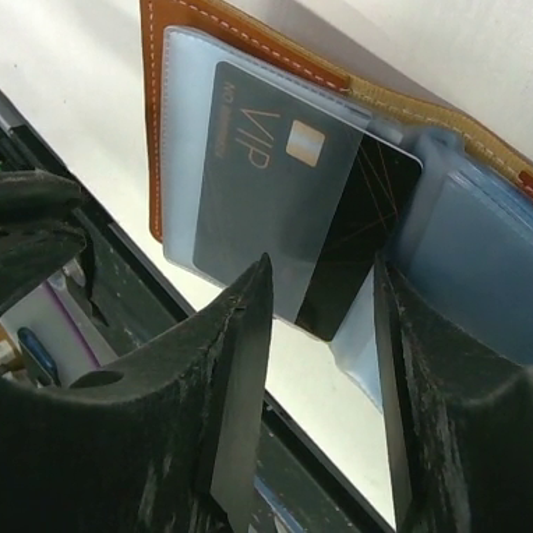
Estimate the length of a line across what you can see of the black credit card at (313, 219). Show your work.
Physical size ≈ 5.2 cm
Edges: (205, 162), (374, 251)
Apparent size = √((374 - 205)² + (251 - 162)²) = 191 px
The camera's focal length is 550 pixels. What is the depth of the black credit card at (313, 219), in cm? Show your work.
Depth = focal length × physical size / apparent size = 550 × 5.2 / 191 = 15.0 cm
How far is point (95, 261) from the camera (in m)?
0.361
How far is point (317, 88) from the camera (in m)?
0.122
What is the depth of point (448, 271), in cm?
12.6
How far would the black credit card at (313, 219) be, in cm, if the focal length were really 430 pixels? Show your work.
Depth = focal length × physical size / apparent size = 430 × 5.2 / 191 = 11.7 cm
